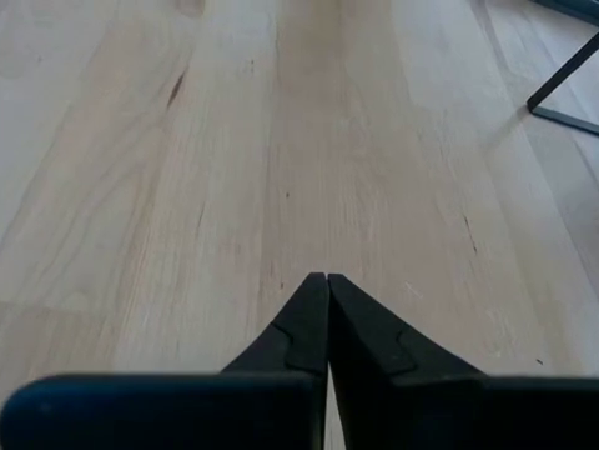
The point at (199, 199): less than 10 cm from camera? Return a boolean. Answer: false
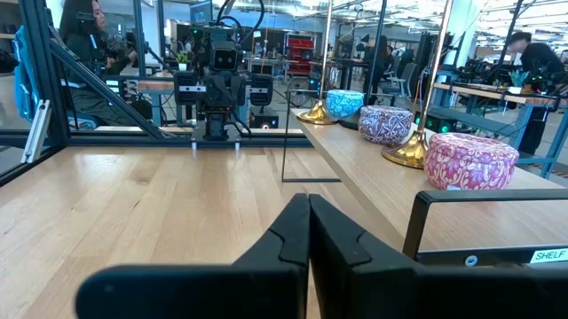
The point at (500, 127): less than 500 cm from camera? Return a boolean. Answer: true
